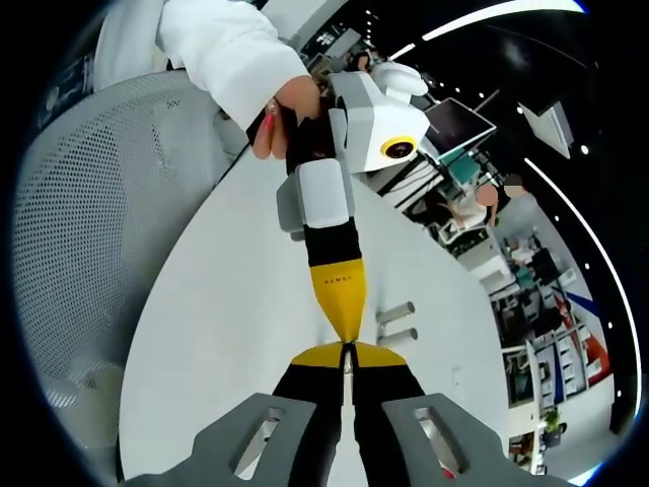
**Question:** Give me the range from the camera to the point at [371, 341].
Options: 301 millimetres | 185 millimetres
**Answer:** 301 millimetres

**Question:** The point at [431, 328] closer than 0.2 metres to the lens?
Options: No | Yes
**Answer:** No

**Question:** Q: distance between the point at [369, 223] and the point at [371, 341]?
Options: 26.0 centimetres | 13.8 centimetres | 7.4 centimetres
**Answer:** 26.0 centimetres

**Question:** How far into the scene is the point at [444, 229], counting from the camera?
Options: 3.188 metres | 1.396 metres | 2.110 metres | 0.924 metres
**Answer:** 2.110 metres

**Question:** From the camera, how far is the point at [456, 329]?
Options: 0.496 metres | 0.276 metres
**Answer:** 0.496 metres

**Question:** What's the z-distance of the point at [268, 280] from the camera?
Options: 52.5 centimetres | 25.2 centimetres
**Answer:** 25.2 centimetres

